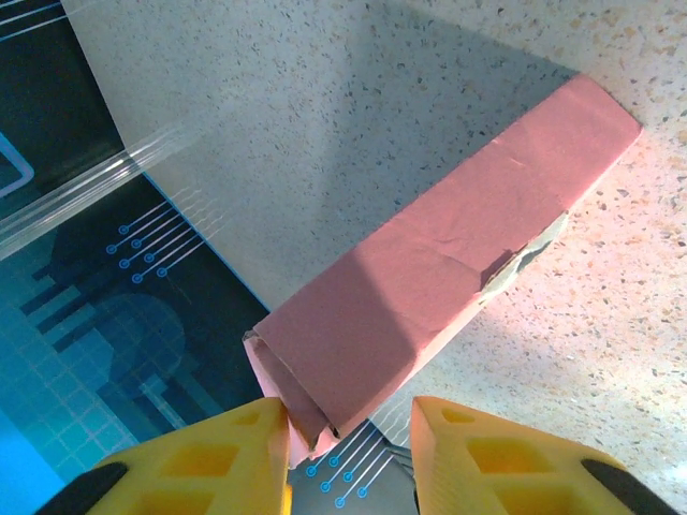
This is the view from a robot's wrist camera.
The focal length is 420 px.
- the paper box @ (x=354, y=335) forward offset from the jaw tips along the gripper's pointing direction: 7 millimeters
